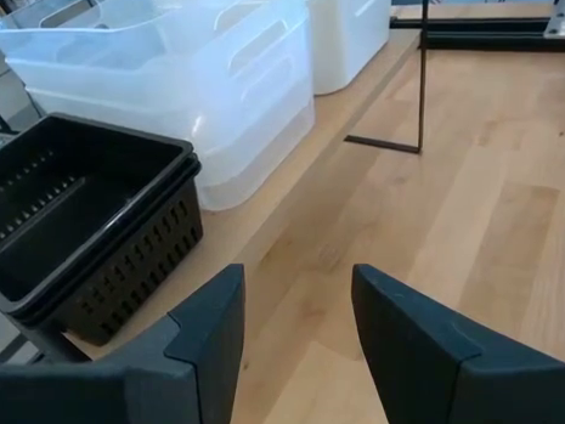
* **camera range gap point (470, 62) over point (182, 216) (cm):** 41.3
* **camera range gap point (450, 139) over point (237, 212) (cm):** 24.8
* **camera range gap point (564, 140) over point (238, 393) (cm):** 13.5
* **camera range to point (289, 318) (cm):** 37.1
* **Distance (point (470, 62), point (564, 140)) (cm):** 22.4
